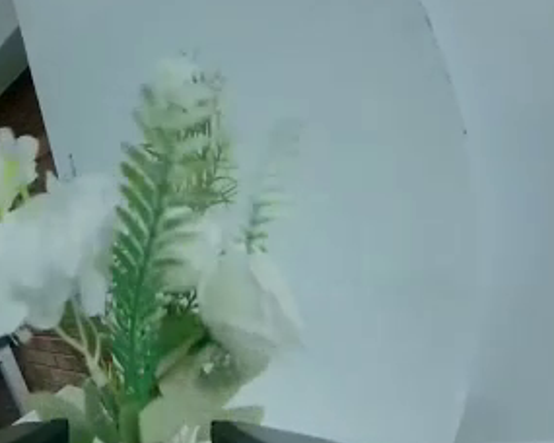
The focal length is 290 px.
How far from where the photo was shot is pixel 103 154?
27.5 cm

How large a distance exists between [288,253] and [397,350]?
0.392 feet

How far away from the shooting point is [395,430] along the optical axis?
0.249 meters

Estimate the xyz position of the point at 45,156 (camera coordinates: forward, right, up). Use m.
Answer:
(0.487, -0.460, 0.162)

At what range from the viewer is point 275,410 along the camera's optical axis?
0.892ft

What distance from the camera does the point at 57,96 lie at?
27.7cm

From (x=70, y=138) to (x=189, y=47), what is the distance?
0.173 metres

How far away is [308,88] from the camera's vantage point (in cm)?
22.8

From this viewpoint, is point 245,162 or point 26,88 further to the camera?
point 26,88

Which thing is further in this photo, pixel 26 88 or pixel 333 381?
pixel 26 88

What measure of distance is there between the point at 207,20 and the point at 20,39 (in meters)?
0.391

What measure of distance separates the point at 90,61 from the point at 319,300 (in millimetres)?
328

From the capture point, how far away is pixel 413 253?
229mm

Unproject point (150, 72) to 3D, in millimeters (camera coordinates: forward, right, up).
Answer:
(250, -104, 143)

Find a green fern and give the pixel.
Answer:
[138, 255]

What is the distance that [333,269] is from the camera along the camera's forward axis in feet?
0.798

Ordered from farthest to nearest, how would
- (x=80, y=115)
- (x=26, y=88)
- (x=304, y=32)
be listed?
(x=26, y=88)
(x=80, y=115)
(x=304, y=32)

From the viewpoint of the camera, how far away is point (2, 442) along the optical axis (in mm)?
38
